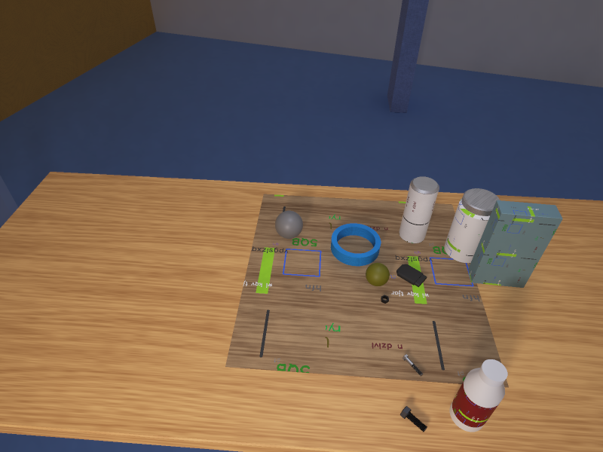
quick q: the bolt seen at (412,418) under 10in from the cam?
no
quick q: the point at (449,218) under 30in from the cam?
no
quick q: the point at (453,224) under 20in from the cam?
no
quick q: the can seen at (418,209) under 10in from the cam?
no
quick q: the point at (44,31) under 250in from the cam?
yes
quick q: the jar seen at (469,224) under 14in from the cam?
no
